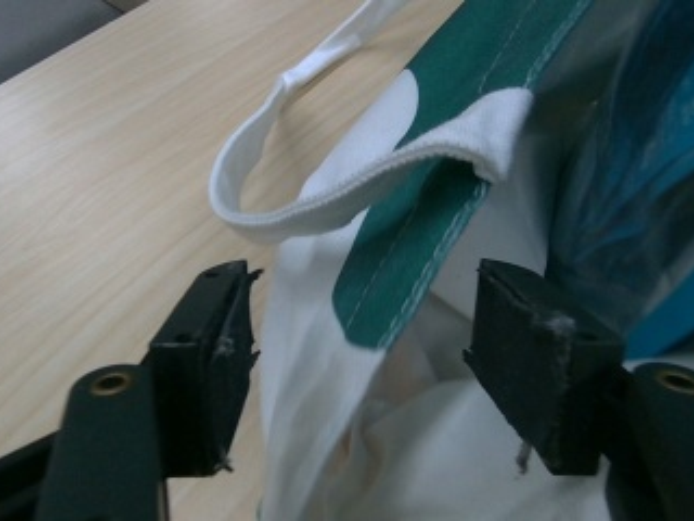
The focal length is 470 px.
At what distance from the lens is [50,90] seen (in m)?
0.341

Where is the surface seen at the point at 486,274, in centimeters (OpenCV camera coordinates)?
(2.8, 0.3, 9.5)

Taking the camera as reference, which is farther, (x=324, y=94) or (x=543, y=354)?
(x=324, y=94)

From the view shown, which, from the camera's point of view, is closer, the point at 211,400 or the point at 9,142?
the point at 211,400

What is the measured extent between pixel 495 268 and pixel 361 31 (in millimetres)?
278

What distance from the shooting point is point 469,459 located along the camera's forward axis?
165mm

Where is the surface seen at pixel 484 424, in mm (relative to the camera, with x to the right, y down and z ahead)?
(49, 59, 170)

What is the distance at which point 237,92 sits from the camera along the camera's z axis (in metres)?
0.310

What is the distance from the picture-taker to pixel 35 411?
19.6 centimetres

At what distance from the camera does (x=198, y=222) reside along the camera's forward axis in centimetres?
24.8

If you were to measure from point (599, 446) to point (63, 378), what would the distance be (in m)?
0.212

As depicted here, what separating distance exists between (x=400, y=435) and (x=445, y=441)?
16 millimetres

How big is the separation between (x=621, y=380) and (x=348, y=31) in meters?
0.304

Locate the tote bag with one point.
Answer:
(343,433)

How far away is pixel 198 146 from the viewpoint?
28.4cm

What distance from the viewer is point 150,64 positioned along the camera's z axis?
0.342 metres

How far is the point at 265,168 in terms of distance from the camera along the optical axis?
0.269 meters
